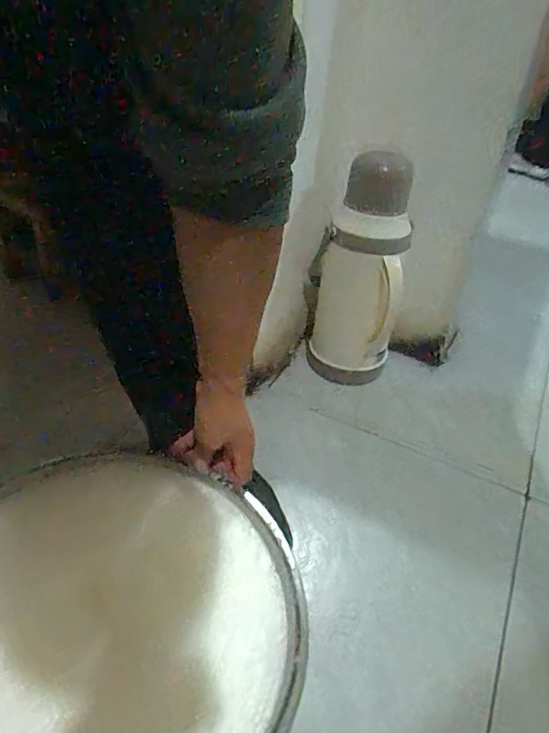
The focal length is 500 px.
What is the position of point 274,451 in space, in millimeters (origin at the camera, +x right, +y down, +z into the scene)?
(-1, 137, 810)

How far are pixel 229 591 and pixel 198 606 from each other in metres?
0.033

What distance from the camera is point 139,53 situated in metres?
0.593

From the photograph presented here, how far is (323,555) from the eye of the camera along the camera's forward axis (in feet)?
2.151

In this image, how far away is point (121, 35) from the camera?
0.585 metres

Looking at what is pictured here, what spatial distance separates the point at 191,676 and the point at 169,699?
25 millimetres

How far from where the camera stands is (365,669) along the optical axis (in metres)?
0.554

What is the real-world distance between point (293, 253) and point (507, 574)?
24.27 inches

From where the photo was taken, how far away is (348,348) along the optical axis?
94.0cm

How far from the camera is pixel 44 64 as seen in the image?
0.611 metres

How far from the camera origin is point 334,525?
27.75 inches

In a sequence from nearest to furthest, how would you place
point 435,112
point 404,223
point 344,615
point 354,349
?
point 344,615 < point 435,112 < point 404,223 < point 354,349

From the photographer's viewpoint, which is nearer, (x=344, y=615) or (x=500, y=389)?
(x=344, y=615)

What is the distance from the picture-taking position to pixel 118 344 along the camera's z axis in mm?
689

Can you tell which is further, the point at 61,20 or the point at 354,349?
the point at 354,349

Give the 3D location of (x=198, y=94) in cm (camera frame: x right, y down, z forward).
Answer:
(-9.3, -33.2, 61.7)

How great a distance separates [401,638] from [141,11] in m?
0.776

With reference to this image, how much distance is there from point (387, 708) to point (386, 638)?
7.1 centimetres

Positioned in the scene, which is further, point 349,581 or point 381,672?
point 349,581

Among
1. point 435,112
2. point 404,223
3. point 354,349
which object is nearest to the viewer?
point 435,112

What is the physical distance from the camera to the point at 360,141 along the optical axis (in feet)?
2.668

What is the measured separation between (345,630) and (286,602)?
0.130m

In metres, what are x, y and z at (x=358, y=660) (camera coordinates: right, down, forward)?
(0.094, 0.326, 0.560)
